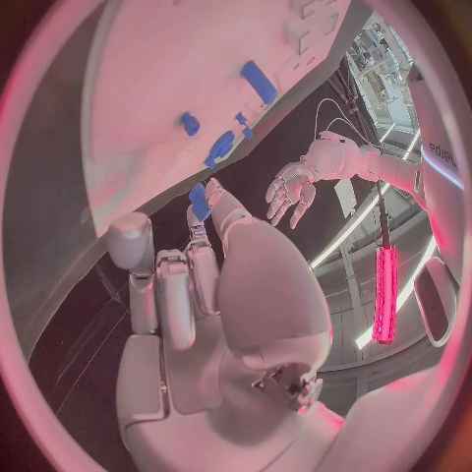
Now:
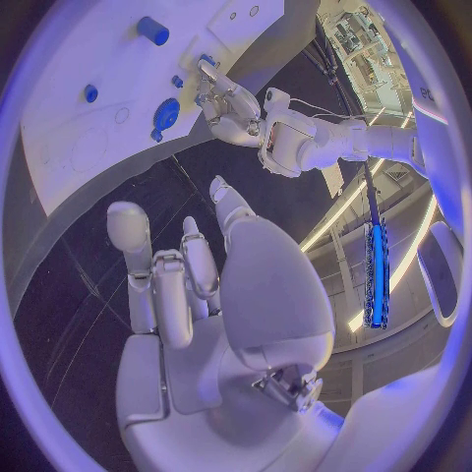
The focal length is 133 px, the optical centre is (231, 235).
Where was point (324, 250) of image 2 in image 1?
[333, 266]
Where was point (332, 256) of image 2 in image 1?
[341, 272]
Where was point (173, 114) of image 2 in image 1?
[227, 144]
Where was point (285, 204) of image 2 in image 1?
[301, 222]
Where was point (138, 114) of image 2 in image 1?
[203, 144]
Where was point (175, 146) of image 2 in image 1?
[214, 168]
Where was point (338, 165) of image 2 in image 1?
[352, 187]
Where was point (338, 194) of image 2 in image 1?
[351, 214]
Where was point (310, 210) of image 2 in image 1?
[323, 229]
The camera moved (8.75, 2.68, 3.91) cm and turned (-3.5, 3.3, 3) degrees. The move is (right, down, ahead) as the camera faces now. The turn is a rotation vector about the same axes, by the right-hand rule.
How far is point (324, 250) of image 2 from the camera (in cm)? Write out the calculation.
In image 1: (333, 266)
Lens distortion: too large to triangulate
Depth by eye ~ 270.2 cm
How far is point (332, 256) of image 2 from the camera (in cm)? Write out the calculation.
In image 1: (341, 272)
Lens distortion: too large to triangulate
Depth by eye ~ 248.9 cm
